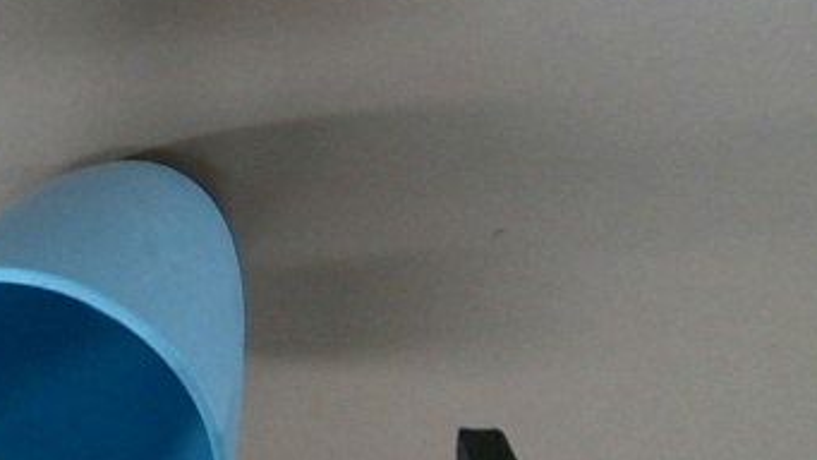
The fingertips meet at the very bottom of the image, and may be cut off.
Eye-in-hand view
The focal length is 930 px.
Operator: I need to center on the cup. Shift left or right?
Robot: left
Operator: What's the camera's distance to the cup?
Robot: Somewhere near 0.263 m.
